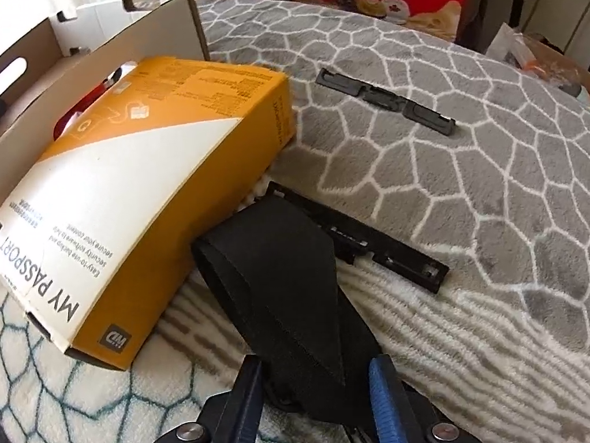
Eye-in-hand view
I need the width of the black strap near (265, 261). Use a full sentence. For the black strap near (265, 261), the width is 3.6 centimetres.
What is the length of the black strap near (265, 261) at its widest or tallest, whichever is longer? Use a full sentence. The length of the black strap near (265, 261) is about 9.1 centimetres.
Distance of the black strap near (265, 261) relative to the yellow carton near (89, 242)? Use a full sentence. The direct distance between the yellow carton near (89, 242) and the black strap near (265, 261) works out to 6.5 centimetres.
